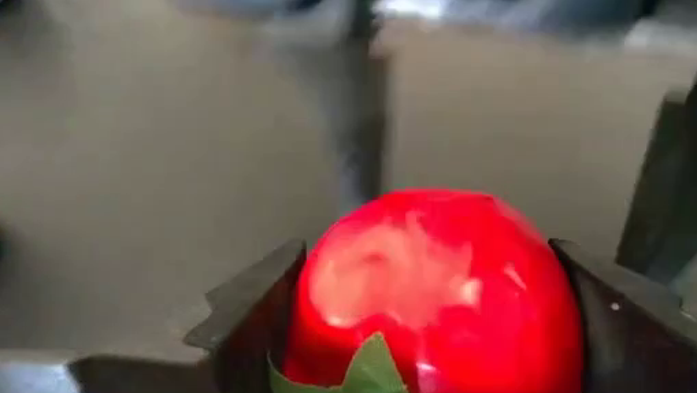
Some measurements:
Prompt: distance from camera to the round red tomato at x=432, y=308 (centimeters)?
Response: Approx. 7.3 centimeters

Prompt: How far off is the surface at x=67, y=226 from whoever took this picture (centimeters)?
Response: Approx. 16.9 centimeters

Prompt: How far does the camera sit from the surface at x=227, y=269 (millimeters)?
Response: Approx. 151 millimeters

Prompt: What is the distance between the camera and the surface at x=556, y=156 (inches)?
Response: Approx. 7.0 inches

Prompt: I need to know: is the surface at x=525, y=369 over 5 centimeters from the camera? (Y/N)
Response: Y

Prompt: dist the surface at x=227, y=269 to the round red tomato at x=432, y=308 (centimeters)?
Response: Approx. 9.4 centimeters

